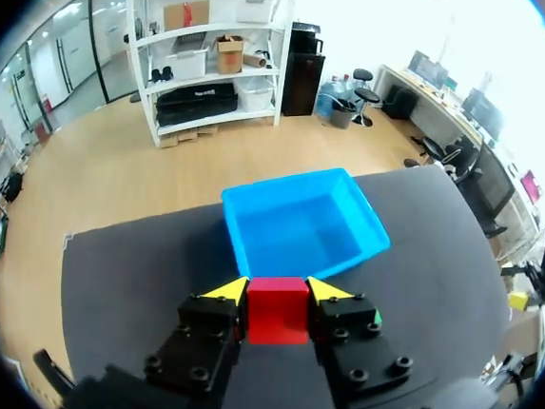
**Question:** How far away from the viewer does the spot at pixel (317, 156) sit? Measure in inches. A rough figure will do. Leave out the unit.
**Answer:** 62

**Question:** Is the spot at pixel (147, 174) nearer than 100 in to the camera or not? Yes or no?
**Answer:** yes

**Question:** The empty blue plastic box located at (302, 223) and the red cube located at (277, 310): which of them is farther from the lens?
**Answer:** empty blue plastic box

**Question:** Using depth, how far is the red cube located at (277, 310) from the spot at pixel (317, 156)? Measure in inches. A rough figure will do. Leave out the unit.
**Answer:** 62

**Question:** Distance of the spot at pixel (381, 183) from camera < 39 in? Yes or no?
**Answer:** yes

